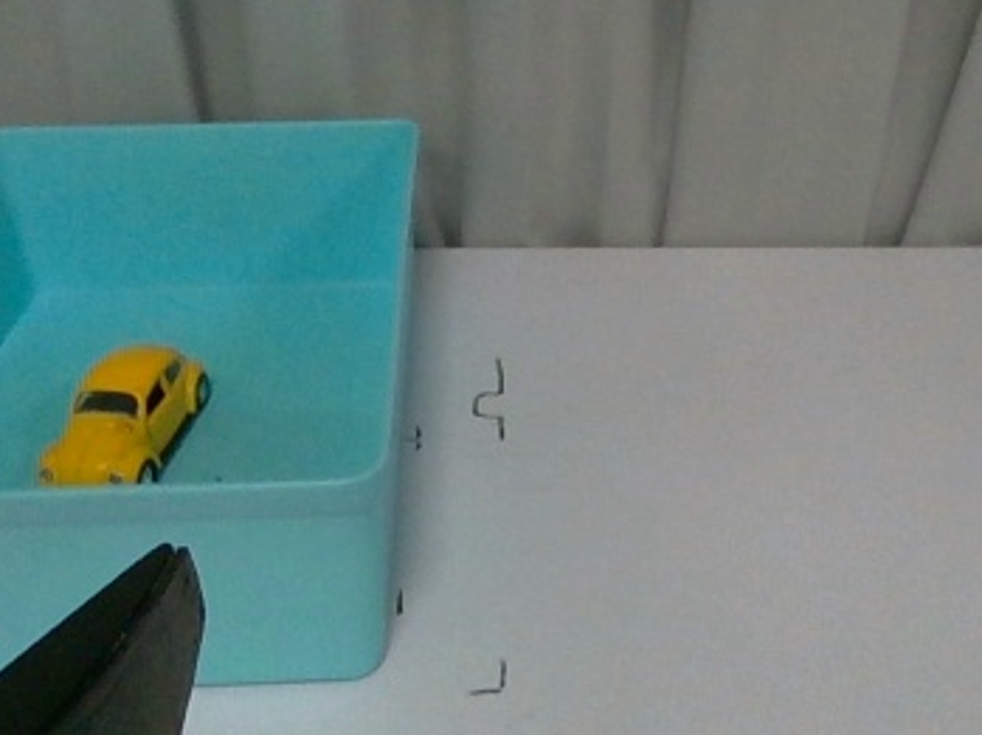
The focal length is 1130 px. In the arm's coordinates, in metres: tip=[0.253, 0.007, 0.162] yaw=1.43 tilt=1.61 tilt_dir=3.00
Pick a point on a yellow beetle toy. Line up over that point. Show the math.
Yellow beetle toy: at (125, 412)
Spot straight below the gripper: below the image
Error right in the image ≈ -0.173 m
Error up in the image ≈ 0.317 m
Image right, in the arm's axes = (cos(yaw), sin(yaw)) = (cos(1.43), sin(1.43)) = (0.140, 0.990)
Image up, in the arm's axes = (-sin(yaw), cos(yaw)) = (-0.990, 0.140)
Move = error right × image right + error up × image up = -0.173 × (0.140, 0.990) + 0.317 × (-0.990, 0.140) = (-0.338, -0.127) m
Goal = tip + move = (0.253, 0.007) + (-0.338, -0.127) = (-0.085, -0.120) m
Distance to move = √((-0.338)² + (-0.127)²) = 0.361 m
Lined up already (within 0.02 m)? 0.361 ≥ 0.02, so no
